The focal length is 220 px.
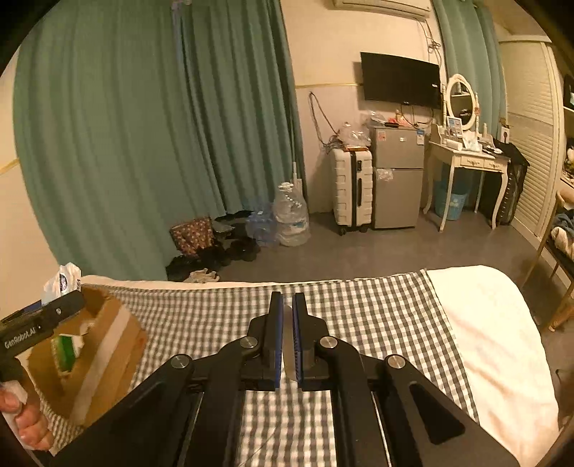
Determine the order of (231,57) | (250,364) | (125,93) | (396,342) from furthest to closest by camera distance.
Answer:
1. (231,57)
2. (125,93)
3. (396,342)
4. (250,364)

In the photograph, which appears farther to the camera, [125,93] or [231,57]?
[231,57]

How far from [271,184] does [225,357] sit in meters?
1.985

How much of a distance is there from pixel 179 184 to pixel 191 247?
50.7 cm

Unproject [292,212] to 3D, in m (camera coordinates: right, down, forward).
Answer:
(0.037, -0.187, 1.481)

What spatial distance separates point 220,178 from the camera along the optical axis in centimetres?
194.0

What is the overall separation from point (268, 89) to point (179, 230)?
4.402 ft

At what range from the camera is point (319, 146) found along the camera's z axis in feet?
5.589

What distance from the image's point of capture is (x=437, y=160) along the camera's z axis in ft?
4.914

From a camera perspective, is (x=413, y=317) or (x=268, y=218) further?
(x=268, y=218)

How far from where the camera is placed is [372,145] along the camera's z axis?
1.331m

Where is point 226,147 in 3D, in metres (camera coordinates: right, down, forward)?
(-0.549, -0.841, 1.823)

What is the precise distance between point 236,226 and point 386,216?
1254 millimetres

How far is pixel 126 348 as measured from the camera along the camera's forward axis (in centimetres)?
30.3

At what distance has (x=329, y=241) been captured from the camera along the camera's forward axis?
162.6 cm

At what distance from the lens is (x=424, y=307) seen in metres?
0.363

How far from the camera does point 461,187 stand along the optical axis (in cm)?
145.3
